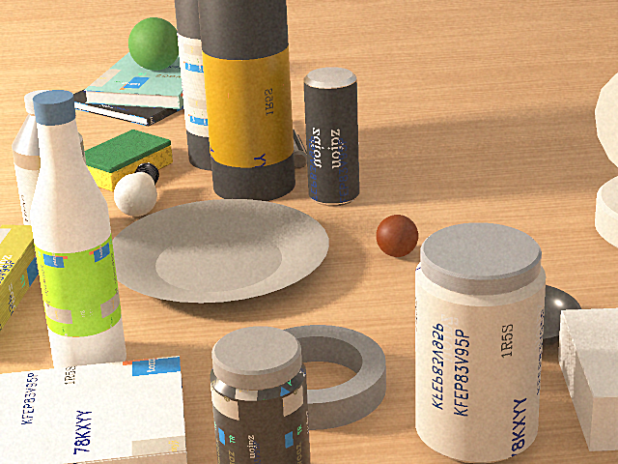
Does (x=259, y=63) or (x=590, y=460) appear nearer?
(x=590, y=460)

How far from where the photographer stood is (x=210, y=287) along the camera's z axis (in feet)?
3.667

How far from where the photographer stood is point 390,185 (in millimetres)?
1308

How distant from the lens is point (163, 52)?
5.076 feet

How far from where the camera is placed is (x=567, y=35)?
1.729 metres

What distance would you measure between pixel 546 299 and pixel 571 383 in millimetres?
125

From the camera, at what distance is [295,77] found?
161.8 cm

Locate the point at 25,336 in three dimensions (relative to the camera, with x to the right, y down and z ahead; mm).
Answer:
(-243, 90, 1062)

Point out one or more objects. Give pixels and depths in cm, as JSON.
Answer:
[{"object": "ball", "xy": [154, 43], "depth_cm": 154.0}, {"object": "jar", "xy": [260, 397], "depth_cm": 79.8}]

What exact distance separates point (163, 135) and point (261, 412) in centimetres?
70.9

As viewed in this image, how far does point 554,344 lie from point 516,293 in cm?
21.2

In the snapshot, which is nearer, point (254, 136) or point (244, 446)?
point (244, 446)

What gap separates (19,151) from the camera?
3.777 feet

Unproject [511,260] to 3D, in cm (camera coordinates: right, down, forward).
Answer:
(13.6, 1.9, 82.9)

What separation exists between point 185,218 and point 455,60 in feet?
1.885

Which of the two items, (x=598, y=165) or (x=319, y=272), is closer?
(x=319, y=272)

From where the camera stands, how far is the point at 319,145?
1237 millimetres

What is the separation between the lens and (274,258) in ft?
3.814
